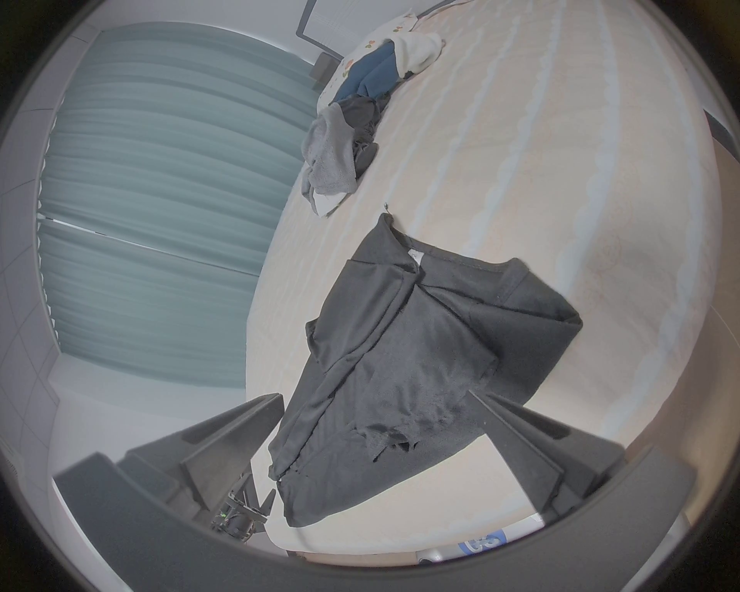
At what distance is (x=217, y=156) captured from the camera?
997 mm

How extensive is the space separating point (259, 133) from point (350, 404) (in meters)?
1.70

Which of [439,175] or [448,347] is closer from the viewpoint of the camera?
[448,347]

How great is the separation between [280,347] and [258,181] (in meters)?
1.35

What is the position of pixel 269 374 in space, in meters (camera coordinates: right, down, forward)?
(-0.310, 0.246, 0.562)

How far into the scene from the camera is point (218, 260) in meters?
1.39

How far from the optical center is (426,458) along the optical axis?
134 millimetres

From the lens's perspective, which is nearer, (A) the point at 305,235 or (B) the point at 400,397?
(B) the point at 400,397

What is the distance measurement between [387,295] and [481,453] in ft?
0.53

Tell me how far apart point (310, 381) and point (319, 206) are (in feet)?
1.14

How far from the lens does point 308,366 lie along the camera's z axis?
33.5 centimetres

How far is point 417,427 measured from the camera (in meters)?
0.15

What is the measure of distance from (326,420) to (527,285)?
294 mm

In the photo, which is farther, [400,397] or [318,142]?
[318,142]

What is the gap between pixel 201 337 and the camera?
164.5 centimetres

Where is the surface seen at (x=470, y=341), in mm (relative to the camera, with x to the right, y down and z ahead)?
(73, 33, 134)

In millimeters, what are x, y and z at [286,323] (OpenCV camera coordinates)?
(-219, 72, 504)

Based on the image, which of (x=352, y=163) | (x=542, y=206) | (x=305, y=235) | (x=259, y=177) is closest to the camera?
(x=542, y=206)

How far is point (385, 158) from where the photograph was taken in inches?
11.52

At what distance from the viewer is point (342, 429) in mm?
229

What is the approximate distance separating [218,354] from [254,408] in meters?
2.49

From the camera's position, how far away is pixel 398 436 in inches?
6.16

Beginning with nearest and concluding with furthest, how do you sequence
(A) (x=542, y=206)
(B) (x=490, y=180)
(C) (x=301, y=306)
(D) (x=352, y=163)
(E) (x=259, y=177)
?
1. (A) (x=542, y=206)
2. (B) (x=490, y=180)
3. (D) (x=352, y=163)
4. (C) (x=301, y=306)
5. (E) (x=259, y=177)
